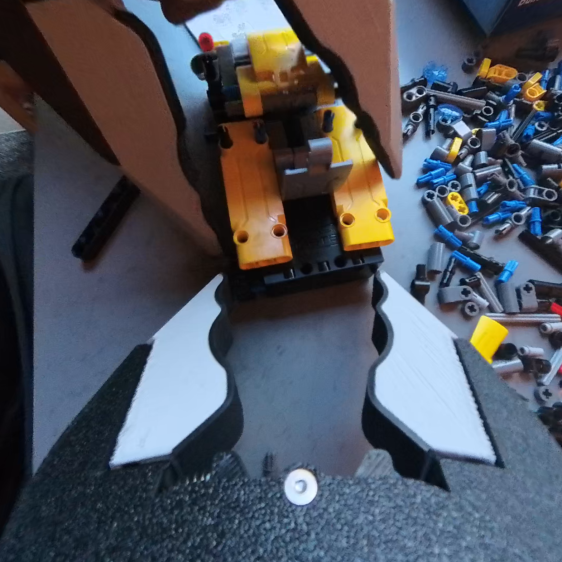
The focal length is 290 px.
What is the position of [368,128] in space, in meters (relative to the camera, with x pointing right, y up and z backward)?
(0.036, 0.062, -0.121)

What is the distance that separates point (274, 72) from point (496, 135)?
13.7 cm

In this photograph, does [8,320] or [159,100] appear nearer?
[159,100]

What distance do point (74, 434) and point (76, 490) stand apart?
0.01 meters

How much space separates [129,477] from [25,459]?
9.49 inches

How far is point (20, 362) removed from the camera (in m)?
0.23

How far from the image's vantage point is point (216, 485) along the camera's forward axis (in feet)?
0.16

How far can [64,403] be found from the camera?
0.470 feet

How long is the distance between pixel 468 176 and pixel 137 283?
19.1 cm

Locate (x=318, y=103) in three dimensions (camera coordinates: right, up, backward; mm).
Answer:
(18, 77, -133)

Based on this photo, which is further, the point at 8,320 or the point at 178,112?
the point at 8,320

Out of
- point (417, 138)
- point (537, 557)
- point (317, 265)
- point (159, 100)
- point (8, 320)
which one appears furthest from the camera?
point (8, 320)

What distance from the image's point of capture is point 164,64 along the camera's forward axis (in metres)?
0.10

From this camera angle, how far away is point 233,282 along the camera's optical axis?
0.15m

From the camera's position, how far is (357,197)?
0.429 feet

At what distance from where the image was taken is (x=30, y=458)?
0.704 feet

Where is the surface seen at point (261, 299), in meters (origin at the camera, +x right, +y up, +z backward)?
(-0.009, -0.011, -0.153)

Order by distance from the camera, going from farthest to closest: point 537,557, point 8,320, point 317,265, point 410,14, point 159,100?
point 8,320, point 410,14, point 317,265, point 159,100, point 537,557

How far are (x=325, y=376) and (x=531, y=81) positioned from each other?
22.0 centimetres

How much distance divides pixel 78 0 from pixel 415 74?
18.6 centimetres

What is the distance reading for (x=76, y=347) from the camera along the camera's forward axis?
151mm

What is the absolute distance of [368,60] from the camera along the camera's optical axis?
0.10 m
